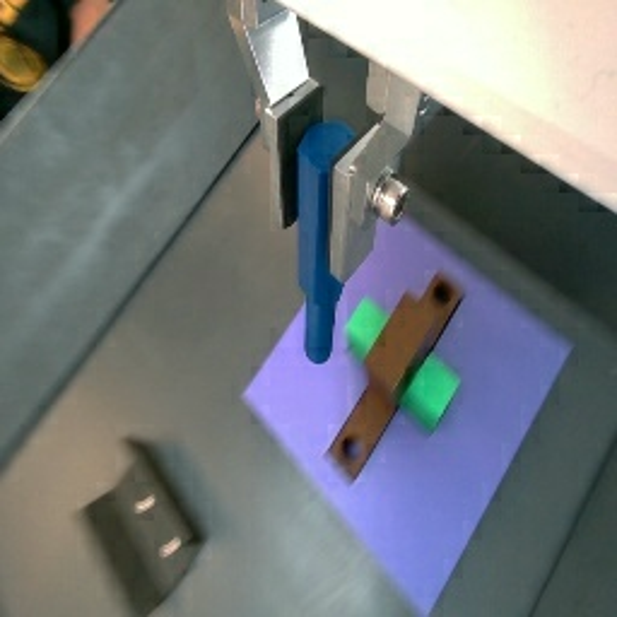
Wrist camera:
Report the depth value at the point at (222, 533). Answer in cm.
42.0cm.

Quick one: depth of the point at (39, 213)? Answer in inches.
19.1in.

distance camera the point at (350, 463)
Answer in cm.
35.3cm.

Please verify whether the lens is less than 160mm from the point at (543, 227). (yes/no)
No.

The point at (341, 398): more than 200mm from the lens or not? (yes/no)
Yes.

